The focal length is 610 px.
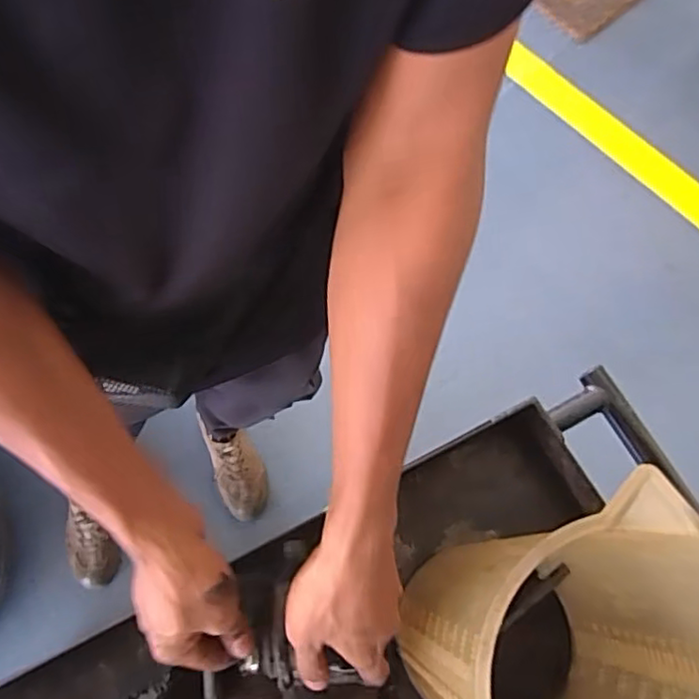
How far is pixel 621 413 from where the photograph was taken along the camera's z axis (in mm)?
674

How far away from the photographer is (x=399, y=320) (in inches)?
14.45

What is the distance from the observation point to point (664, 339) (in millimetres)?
1696

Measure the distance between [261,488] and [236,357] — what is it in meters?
0.885

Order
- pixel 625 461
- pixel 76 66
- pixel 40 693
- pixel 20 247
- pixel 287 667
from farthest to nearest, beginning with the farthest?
pixel 625 461
pixel 40 693
pixel 287 667
pixel 20 247
pixel 76 66

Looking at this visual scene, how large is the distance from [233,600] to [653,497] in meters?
0.269

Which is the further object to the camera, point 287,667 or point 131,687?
point 131,687

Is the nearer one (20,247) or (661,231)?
(20,247)

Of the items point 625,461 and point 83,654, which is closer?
point 83,654

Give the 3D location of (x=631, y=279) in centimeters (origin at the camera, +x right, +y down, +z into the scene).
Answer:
(67.9, -16.6, 169.1)

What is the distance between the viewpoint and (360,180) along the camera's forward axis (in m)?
0.379

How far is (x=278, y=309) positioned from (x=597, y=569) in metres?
0.324

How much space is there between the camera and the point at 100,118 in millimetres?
239

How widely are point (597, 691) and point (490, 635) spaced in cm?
28.0

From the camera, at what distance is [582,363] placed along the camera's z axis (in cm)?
161.9

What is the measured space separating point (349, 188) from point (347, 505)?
196 millimetres

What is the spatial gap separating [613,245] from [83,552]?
4.830 ft

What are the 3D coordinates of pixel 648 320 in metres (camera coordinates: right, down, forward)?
(0.721, -0.062, 1.692)

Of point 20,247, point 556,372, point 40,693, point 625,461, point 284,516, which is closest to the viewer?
point 20,247

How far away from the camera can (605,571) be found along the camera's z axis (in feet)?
1.669

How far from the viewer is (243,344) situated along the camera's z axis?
51.0 cm

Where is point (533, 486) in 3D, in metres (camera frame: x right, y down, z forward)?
(0.176, 0.139, 0.647)

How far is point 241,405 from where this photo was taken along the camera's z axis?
98.9cm
